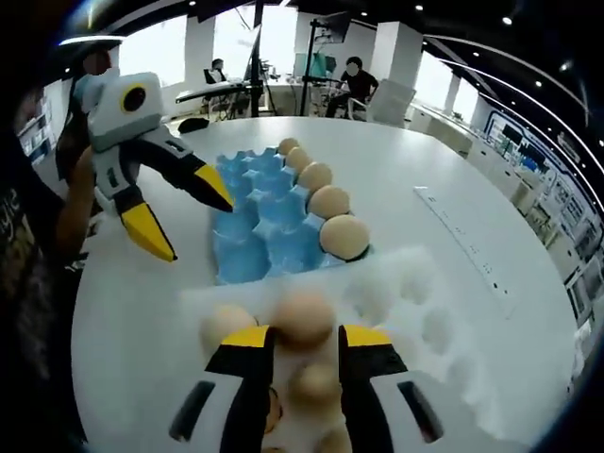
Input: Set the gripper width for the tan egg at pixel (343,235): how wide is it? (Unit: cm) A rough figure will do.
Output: It measures about 4 cm.
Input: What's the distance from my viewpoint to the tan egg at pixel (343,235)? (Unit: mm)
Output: 166 mm from the camera.
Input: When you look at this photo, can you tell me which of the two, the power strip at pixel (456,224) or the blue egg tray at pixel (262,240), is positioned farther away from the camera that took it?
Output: The power strip is further away.
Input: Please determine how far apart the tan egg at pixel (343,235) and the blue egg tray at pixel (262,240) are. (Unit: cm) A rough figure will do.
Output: Close to 7 cm.
